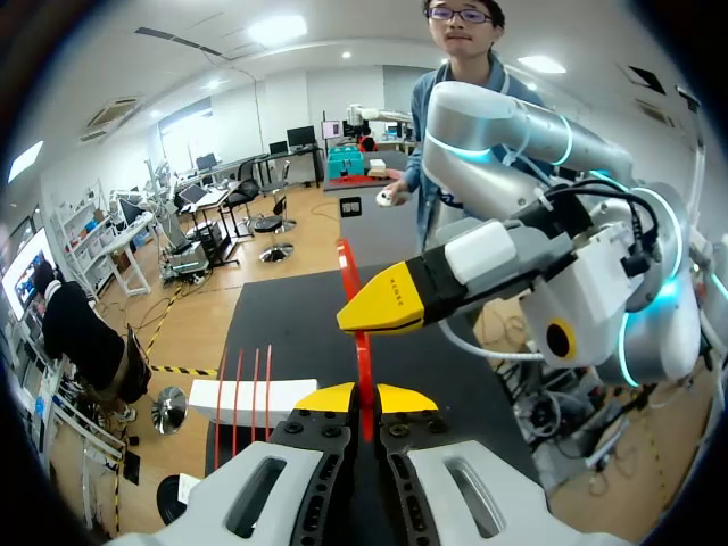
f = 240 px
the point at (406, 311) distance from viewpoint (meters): 0.11
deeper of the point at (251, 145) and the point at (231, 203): point at (251, 145)
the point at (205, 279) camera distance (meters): 2.18
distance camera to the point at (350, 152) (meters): 2.09
